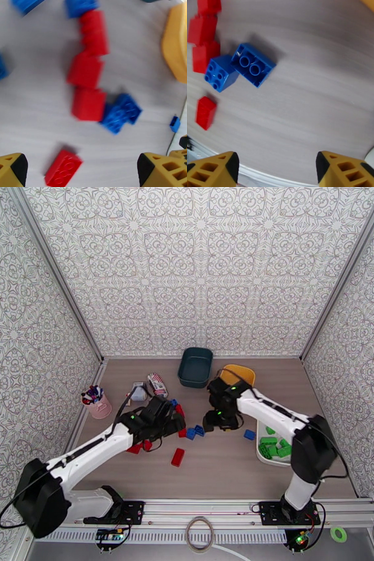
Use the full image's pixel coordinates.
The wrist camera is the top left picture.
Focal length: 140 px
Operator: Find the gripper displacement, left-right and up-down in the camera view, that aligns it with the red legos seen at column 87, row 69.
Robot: right: 1.0 cm and up: 4.1 cm
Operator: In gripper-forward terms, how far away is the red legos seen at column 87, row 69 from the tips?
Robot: 10.4 cm
